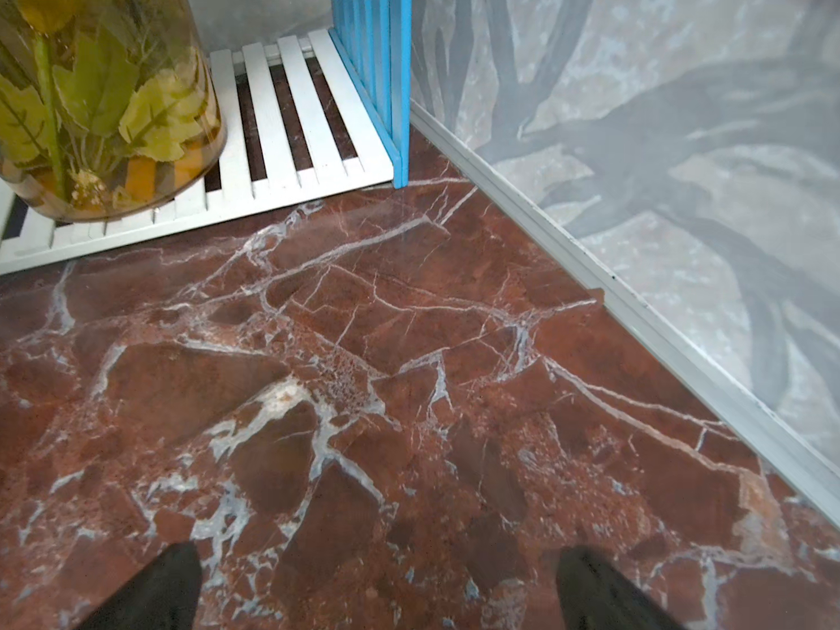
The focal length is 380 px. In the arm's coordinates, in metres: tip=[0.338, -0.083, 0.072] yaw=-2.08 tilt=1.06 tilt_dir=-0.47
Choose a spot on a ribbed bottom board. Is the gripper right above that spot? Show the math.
Ribbed bottom board: pixel (46, 241)
Going straight down, the gripper lands at: (392, 582)
Error right in the image ≈ -0.214 m
Error up in the image ≈ 0.169 m
Image right, in the arm's axes = (cos(yaw), sin(yaw)) = (cos(-2.08), sin(-2.08)) = (-0.487, -0.873)
Image up, in the arm's axes = (-sin(yaw), cos(yaw)) = (0.873, -0.487)
Move = error right × image right + error up × image up = -0.214 × (-0.487, -0.873) + 0.169 × (0.873, -0.487) = (0.252, 0.105) m
Target = tip + move = (0.338, -0.083) + (0.252, 0.105) = (0.590, 0.022) m
Distance to move = √(0.252² + 0.105²) = 0.273 m
Lined up (within 0.02 m)? 0.273 ≥ 0.02, so no
